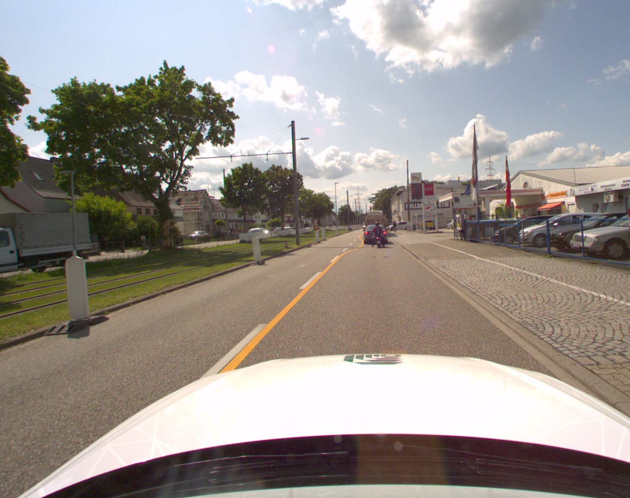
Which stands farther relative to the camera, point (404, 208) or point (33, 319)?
point (404, 208)

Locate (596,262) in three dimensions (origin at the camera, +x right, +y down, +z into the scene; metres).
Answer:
(8.05, 0.41, 8.98)

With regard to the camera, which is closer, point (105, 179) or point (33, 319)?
point (33, 319)

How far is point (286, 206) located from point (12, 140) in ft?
161

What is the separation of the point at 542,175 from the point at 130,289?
4744 cm

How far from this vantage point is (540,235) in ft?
38.6

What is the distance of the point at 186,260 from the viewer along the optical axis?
2144 centimetres

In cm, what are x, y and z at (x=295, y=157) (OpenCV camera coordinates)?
(-133, -736, 2876)

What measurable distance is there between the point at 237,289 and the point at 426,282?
4716 millimetres

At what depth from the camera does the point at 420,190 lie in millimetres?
41754

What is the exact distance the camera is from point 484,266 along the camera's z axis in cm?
1020

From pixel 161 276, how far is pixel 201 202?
60928mm

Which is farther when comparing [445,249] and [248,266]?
[445,249]

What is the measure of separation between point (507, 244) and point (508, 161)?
40.7 ft

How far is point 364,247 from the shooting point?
74.8 ft

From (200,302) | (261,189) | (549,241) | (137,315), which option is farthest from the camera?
(261,189)

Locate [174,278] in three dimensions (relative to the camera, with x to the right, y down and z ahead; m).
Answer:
(-4.60, 0.93, 12.88)

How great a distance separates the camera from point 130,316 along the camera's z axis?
24.1ft

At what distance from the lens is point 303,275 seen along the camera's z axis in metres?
10.9

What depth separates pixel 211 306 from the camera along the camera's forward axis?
291 inches

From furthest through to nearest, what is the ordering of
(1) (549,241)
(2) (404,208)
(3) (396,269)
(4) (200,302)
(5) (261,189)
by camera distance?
(2) (404,208) > (5) (261,189) > (1) (549,241) > (3) (396,269) > (4) (200,302)

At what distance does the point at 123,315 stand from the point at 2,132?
12838 millimetres

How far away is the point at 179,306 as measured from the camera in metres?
7.91
